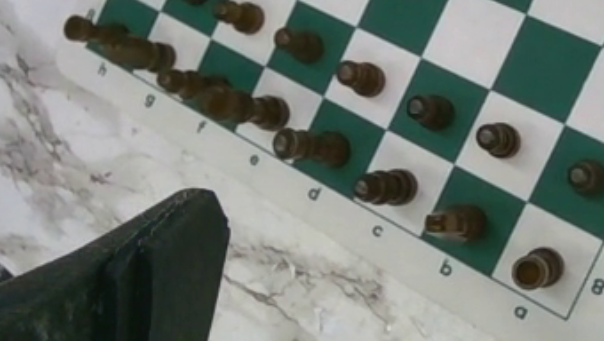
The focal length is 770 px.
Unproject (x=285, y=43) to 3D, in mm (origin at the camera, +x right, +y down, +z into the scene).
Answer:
(-7, -60, 371)

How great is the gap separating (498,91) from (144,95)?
7.64 inches

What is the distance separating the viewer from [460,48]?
341 millimetres

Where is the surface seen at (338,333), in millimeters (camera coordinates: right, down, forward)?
(18, 75, 368)

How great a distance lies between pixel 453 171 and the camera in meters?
0.341

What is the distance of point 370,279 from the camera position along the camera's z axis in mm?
361

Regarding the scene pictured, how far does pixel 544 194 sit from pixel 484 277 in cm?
4.5

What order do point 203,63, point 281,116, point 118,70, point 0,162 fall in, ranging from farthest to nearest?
point 0,162 > point 118,70 > point 203,63 > point 281,116

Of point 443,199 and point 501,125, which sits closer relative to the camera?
point 501,125

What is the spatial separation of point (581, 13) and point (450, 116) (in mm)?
74

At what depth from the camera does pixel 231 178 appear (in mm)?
400

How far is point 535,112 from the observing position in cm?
32.3

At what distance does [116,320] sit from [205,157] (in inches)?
11.86

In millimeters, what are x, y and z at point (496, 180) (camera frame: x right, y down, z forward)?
(85, 5, 331)

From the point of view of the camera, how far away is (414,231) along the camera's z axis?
0.350 meters

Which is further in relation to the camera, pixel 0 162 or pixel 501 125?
pixel 0 162

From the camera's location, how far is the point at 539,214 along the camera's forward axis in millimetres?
321

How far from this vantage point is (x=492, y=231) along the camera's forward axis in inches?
13.03

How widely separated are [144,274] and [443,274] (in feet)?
0.792

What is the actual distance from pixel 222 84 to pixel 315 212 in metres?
0.081

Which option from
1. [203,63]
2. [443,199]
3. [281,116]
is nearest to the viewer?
[443,199]

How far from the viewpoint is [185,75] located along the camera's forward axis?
37.7cm

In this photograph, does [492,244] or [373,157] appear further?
[373,157]
